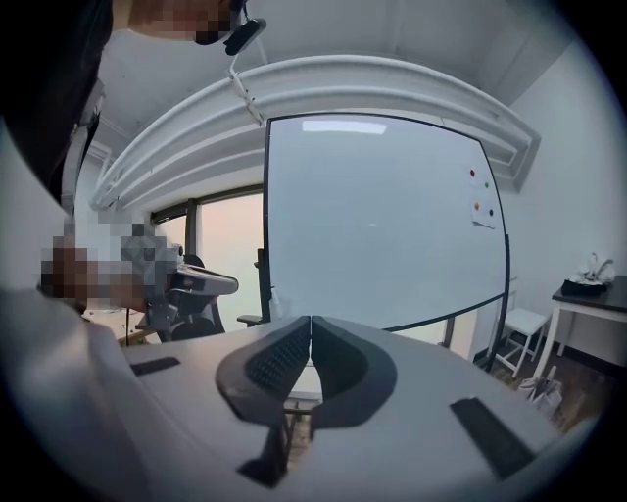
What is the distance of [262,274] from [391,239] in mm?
466

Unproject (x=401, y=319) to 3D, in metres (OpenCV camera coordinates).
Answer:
(0.315, 0.267, 0.464)

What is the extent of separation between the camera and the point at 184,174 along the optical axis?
109.2 centimetres

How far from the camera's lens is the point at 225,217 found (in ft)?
4.680

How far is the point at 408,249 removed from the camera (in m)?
0.479

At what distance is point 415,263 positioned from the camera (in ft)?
1.557

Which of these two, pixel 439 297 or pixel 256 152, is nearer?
pixel 439 297

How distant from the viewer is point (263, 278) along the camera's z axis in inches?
19.30

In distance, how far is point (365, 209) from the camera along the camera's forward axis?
1.618 ft

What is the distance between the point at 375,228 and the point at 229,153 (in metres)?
1.305

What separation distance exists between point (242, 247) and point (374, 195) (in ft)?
4.304

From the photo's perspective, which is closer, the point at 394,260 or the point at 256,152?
the point at 394,260

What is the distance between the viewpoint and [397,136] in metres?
0.501

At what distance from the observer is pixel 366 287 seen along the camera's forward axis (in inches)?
18.84

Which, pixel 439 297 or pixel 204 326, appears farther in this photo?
pixel 204 326

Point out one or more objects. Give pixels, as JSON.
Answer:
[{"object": "stand", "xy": [506, 304]}]

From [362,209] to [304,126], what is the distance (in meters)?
0.427

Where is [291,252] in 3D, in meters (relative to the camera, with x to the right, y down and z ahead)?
(-0.079, 0.022, 0.495)
